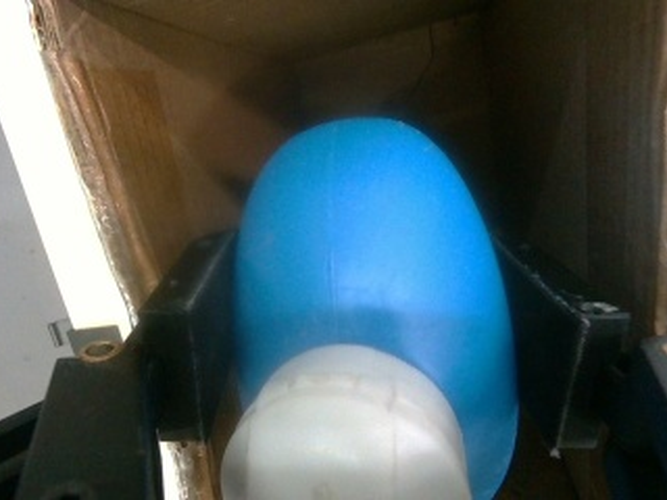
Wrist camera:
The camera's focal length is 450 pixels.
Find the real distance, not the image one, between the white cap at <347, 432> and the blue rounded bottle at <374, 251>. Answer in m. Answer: 0.033
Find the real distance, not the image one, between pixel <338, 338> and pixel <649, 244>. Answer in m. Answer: 0.055
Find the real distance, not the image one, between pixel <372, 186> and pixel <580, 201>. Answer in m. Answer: 0.051
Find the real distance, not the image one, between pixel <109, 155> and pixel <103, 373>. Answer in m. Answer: 0.044
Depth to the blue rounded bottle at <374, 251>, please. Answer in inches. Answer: 3.1
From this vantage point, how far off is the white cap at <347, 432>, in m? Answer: 0.056
